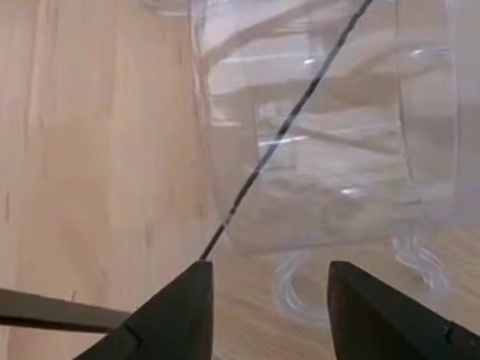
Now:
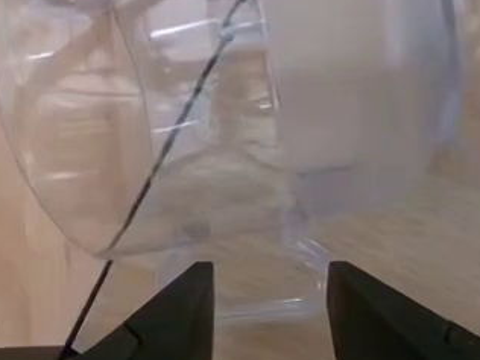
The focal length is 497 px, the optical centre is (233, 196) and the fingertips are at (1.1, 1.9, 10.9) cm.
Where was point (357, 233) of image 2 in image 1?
[461, 242]
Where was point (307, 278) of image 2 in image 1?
[417, 283]
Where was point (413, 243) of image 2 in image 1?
out of view
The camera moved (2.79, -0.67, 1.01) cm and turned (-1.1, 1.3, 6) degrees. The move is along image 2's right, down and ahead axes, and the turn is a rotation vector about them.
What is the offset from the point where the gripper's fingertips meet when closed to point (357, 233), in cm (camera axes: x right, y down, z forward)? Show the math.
Same point in image 1: (461, 242)
Lens distortion: small
Corrected for the turn = (461, 242) rotated by (1.1, -1.3, -6) degrees = (450, 209)
Disparity in x = 450 − 357 = 93 px
Pixels from centre = 450 − 233 = 217 px
Depth = (focal length × move right − pixels from centre × move ahead) / disparity = (497 × 2.79 − 217 × 1.01) / 93 = (1386.63 − 219.17) / 93 = 1167.46 / 93 = 12.6 cm
Right of the camera = (x − centre x) × depth / focal length = (357 − 233) × 12.6 / 497 = 3.1 cm
Down from the camera = (y − centre y) × depth / focal length = (233 − 196) × 12.6 / 497 = 0.9 cm
From the fingertips = (right, down, depth) − fingertips = (3.1, 0.9, 12.6) − (1.1, 1.9, 10.9) = (2.0, -1.0, 1.7) cm
Between the fingers? no
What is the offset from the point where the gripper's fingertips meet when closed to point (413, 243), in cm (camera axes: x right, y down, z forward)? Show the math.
Same point in image 1: out of view, so can't triangulate
Estimated depth ≈ 12.5 cm
Right of the camera = (x − centre x) × depth / focal length = (413 − 233) × 12.5 / 497 = 4.5 cm
Down from the camera = (y − centre y) × depth / focal length = (243 − 196) × 12.5 / 497 = 1.2 cm
From the fingertips = (right, down, depth) − fingertips = (4.5, 1.2, 12.5) − (1.1, 1.9, 10.9) = (3.4, -0.7, 1.6) cm
Between the fingers? no
